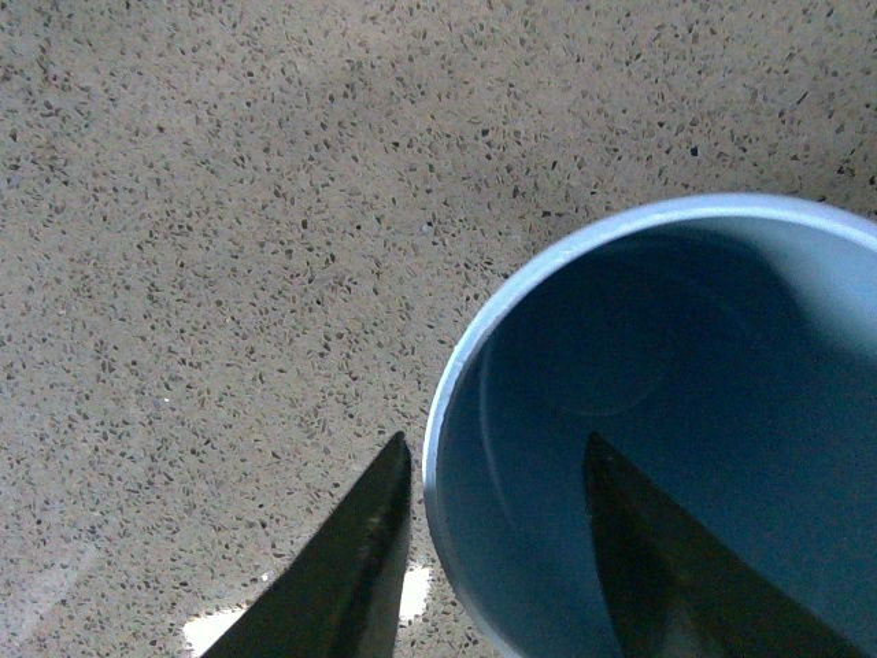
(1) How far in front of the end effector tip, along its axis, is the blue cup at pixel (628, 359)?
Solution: 7.0 cm
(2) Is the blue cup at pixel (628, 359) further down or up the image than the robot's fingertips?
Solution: up
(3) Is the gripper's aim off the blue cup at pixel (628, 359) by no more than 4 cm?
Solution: no
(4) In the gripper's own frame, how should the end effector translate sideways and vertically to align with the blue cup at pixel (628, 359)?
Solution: right: 5.2 cm, then down: 2.4 cm
